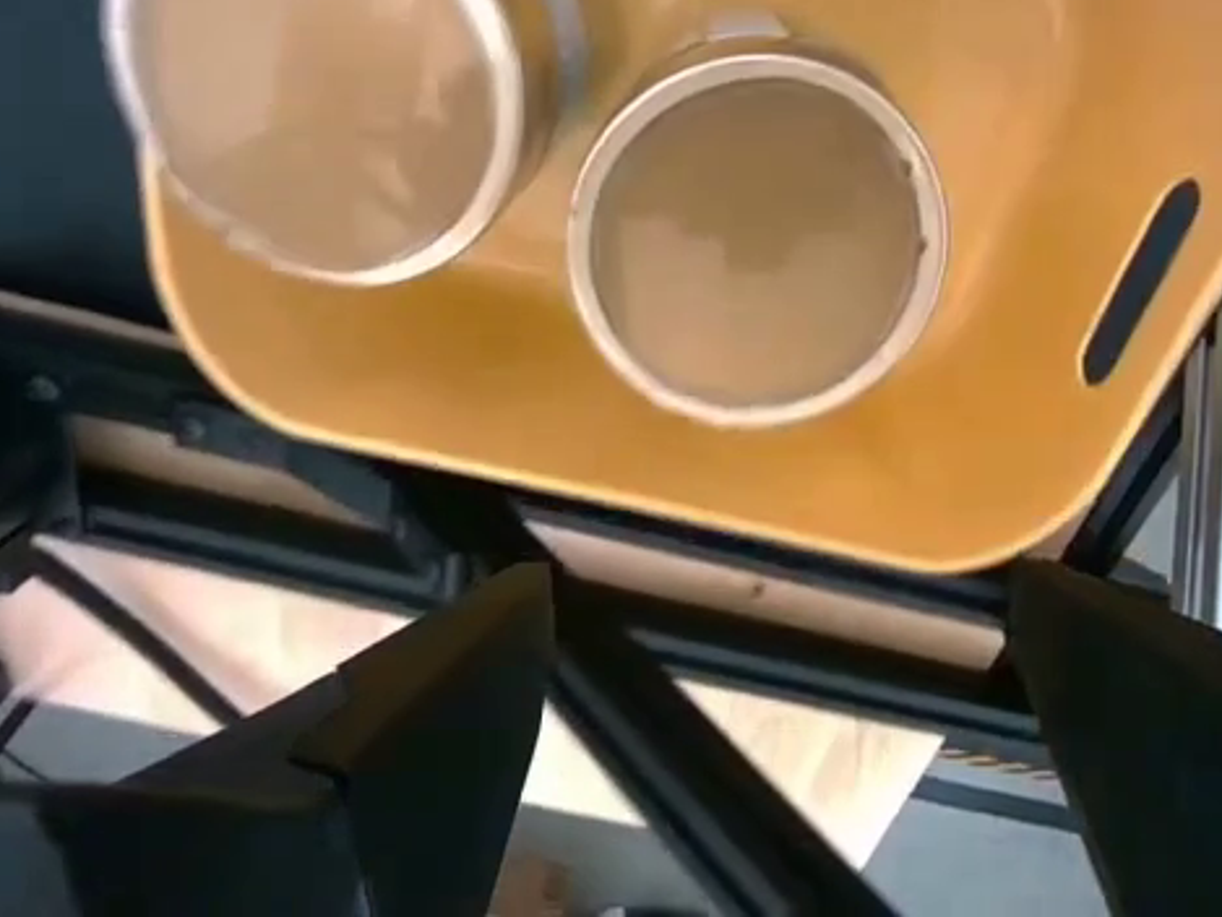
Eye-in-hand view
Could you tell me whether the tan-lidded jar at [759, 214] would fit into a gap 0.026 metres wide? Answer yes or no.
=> no
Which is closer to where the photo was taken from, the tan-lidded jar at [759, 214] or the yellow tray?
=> the tan-lidded jar
